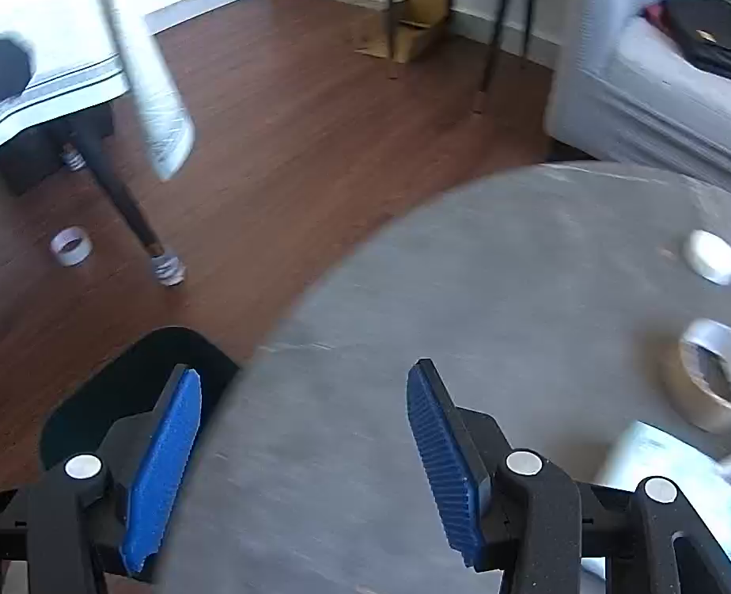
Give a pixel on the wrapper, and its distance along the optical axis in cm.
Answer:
(653, 455), 15.0 cm

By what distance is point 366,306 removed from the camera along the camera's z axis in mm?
215

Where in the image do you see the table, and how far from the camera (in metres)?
[384,313], 0.214 metres

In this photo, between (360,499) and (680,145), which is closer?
(360,499)

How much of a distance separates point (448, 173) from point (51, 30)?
0.881m

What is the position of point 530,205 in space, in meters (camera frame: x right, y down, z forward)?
(0.094, -0.049, 0.259)

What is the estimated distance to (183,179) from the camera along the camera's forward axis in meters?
1.055

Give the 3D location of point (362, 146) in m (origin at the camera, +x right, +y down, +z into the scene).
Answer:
(-0.003, -0.365, 1.143)

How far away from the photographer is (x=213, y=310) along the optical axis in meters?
0.835

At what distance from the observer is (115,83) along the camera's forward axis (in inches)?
18.36

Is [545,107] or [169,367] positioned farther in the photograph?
[545,107]

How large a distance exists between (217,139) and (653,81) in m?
1.032

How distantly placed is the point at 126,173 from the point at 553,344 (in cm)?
113.3

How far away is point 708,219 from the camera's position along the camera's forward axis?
26.0cm

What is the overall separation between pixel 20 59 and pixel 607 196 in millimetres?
297

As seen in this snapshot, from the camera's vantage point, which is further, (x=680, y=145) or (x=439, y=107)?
(x=439, y=107)

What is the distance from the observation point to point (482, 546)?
0.225 ft

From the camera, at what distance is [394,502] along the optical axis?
0.537 feet

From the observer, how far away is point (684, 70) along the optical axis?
76.0 cm
